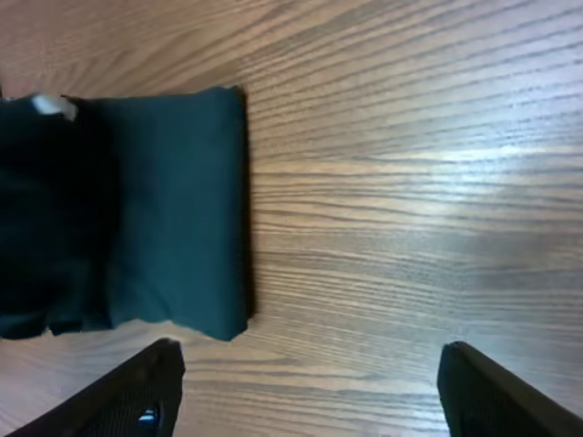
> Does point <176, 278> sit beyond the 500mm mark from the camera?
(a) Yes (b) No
b
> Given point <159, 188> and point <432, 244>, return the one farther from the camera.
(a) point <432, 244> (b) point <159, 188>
b
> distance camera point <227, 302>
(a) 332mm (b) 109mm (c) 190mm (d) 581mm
a
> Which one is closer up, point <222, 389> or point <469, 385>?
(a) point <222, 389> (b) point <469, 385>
b
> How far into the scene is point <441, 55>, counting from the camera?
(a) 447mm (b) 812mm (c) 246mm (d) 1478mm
c
